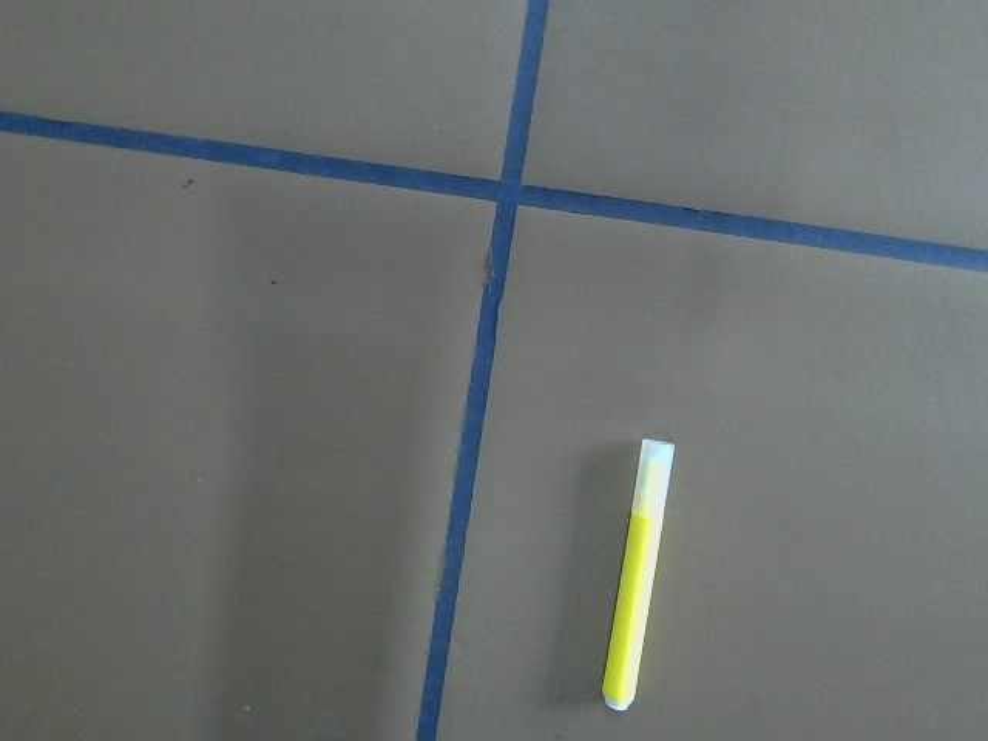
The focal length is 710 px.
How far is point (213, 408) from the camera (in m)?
0.362
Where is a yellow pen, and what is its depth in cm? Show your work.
Pixel: (636, 576)
Edges: (615, 709), (658, 442)
Size in pixels = √((658 - 615)² + (709 - 442)²) = 270 px
Actual size ≈ 13.3 cm
Depth = focal length · actual size / size in pixels = 710 · 13.3 / 270 = 35.0 cm
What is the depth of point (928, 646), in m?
0.352
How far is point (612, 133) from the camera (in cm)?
34.8
